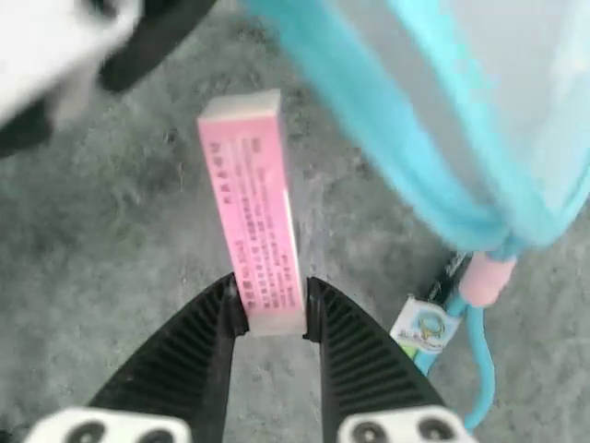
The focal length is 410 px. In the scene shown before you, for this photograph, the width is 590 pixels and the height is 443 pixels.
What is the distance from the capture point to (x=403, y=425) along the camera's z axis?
2.93 inches

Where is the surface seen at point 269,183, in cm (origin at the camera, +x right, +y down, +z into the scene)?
(-0.9, -1.0, 10.5)

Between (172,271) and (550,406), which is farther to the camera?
(550,406)

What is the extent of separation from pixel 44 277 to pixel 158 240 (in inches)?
2.27

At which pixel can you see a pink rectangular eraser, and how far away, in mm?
[256, 204], 108 mm

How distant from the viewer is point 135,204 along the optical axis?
0.646 ft

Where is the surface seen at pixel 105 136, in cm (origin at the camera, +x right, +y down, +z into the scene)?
(-9.0, -3.9, 18.9)

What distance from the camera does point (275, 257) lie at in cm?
11.5

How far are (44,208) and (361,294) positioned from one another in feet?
0.521

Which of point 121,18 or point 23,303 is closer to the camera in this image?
point 121,18

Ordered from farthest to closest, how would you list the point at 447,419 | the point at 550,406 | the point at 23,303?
the point at 550,406 > the point at 23,303 > the point at 447,419

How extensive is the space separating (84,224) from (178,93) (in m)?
0.076

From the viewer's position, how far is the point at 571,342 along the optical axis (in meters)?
0.234

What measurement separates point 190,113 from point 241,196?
0.099 meters

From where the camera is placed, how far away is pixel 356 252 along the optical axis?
21.1 cm

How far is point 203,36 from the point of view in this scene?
0.182 metres

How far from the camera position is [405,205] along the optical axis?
20.8 centimetres

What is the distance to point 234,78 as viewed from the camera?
187 millimetres
